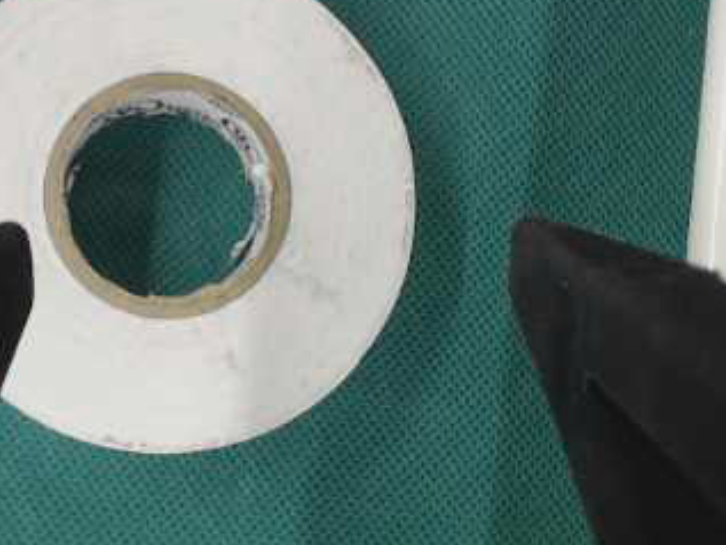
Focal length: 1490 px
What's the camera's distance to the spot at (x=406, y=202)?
22.5 cm.
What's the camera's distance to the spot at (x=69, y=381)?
21.2 cm.
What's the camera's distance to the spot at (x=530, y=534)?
24.4 cm.
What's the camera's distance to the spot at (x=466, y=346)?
24.4 cm.
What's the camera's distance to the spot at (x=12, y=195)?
21.2 cm.
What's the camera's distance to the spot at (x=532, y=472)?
24.5 cm.
